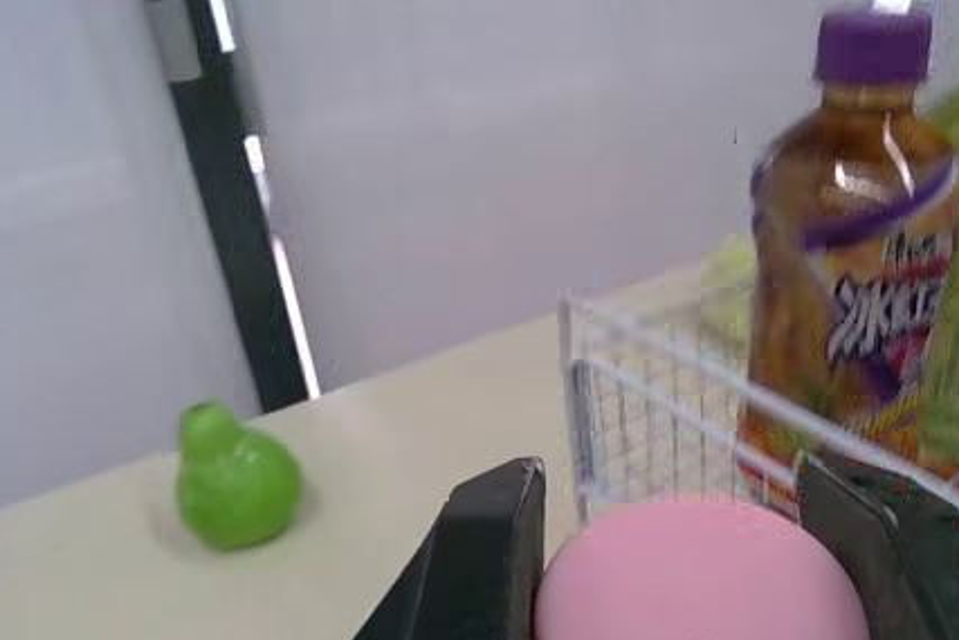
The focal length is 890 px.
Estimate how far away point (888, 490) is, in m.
0.084
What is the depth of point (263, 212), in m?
0.765
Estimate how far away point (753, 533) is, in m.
0.088
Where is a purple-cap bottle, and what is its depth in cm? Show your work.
Pixel: (870, 48)
Opposite edges: (818, 48), (928, 48)
Span in the image = 928 − 818 = 110 px
Physical span ≈ 2.8 cm
Distance from the camera = focal length × physical span / span in the image = 890 × 2.8 / 110 = 22.7 cm
